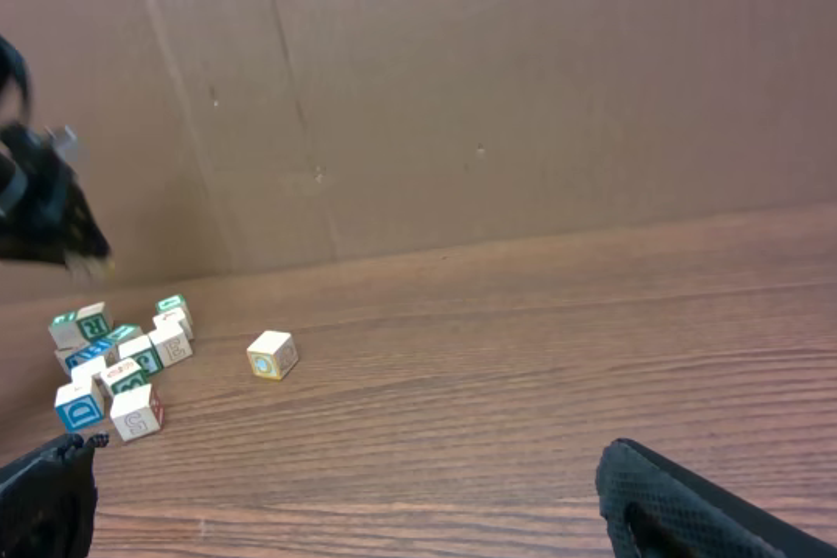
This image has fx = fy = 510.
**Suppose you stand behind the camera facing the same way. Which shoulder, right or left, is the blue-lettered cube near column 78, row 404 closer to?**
Left.

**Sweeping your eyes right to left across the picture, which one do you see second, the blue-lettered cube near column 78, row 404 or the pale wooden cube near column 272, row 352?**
The blue-lettered cube.

